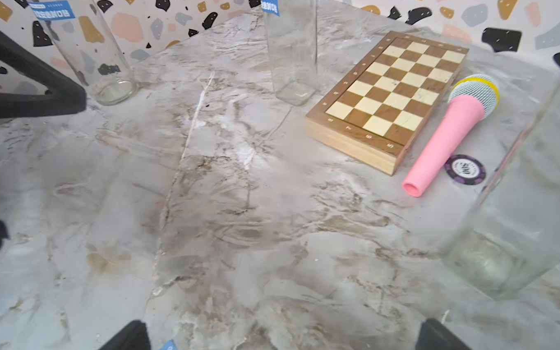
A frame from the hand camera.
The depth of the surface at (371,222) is 10.9 inches.
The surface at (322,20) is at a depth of 22.5 inches.
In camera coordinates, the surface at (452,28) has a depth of 19.7 inches.
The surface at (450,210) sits 10.8 inches from the camera.
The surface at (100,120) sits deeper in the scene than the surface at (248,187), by 4.6 inches.
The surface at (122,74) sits 17.9 inches from the camera.
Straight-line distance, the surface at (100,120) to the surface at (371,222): 16.9 inches.
